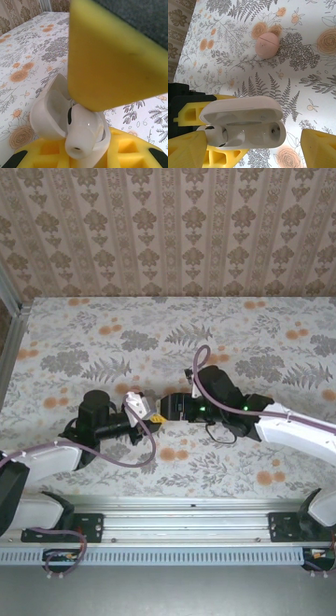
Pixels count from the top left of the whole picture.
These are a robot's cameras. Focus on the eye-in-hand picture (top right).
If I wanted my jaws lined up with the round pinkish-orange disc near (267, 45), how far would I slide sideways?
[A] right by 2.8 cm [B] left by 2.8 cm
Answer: [A] right by 2.8 cm
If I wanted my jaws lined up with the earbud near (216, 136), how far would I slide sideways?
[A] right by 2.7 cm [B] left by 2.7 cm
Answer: [B] left by 2.7 cm
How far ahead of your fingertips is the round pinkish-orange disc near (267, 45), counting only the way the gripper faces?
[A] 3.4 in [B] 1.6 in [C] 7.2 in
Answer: [C] 7.2 in
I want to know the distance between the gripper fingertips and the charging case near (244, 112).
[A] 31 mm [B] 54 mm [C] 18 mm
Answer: [C] 18 mm
